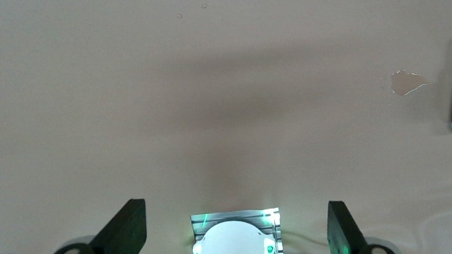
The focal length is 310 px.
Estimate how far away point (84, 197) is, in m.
0.653
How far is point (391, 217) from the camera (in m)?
0.696
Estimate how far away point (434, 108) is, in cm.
60.1
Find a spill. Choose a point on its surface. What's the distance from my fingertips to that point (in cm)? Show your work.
Where the fingertips would meet: at (238, 207), depth ≈ 16.4 cm
Spill: at (404, 83), depth ≈ 58.0 cm
Forward = object depth − fingertip depth = 58.0 − 16.4 = 41.6 cm
Right of the fingertips ≈ 28.8 cm
Down from the fingertips ≈ -7.7 cm
Total distance = √(forward² + right² + down²) = √(41.6² + 28.8² + (-7.7)²) = 51.2 cm
